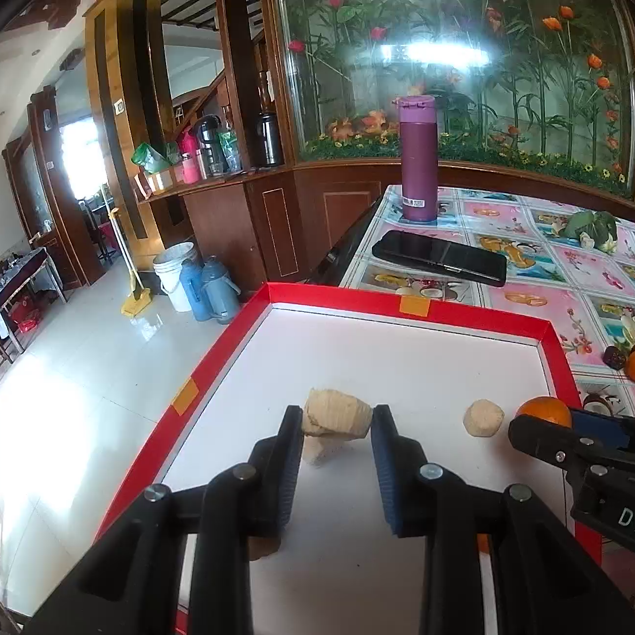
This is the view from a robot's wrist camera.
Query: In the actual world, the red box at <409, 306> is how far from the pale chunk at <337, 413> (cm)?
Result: 15.2 cm.
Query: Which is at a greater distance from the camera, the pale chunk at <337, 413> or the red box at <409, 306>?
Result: The red box.
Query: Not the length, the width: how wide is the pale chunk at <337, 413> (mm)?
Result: 18 mm.
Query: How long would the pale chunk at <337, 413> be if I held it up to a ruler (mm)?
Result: 27 mm.
